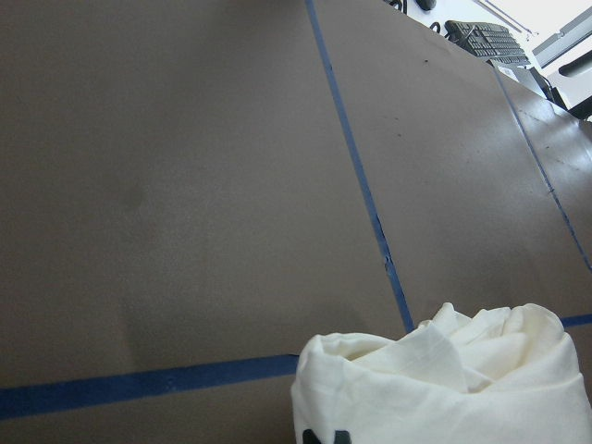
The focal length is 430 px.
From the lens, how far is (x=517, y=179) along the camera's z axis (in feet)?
1.743

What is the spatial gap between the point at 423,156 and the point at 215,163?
232 millimetres

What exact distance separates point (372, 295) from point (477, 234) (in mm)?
177

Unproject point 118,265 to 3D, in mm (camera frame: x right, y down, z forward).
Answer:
(-78, 18, 190)

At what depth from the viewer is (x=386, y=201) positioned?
338mm

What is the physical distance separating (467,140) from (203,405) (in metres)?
0.422

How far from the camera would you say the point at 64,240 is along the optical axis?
181mm

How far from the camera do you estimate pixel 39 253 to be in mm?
173

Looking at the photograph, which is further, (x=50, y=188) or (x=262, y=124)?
(x=262, y=124)

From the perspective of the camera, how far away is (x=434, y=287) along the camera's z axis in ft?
1.069

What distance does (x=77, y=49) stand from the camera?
0.741 ft

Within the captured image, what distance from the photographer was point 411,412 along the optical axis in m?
0.221

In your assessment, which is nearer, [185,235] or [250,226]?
[185,235]

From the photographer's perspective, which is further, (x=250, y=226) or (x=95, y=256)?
(x=250, y=226)

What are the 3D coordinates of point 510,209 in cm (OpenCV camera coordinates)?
(23.7, -1.7, 47.8)

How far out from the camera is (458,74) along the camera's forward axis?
1.861ft

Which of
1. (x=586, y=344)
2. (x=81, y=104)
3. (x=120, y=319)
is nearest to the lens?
(x=120, y=319)

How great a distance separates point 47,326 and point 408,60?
451 mm

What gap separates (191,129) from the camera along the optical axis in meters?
0.250

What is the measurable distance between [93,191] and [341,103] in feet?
0.743

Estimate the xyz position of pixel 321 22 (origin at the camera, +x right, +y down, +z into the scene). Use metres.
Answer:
(0.023, -0.188, 0.401)

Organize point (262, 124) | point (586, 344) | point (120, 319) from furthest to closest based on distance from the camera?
point (586, 344) → point (262, 124) → point (120, 319)

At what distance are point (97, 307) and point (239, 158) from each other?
4.82 inches
